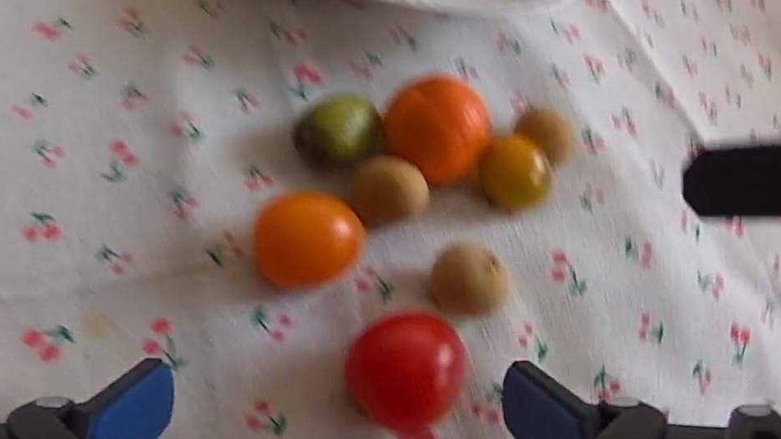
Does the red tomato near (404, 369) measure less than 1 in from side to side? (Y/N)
N
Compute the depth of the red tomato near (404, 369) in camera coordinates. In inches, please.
The distance between the lens and the red tomato near (404, 369) is 7.2 in.
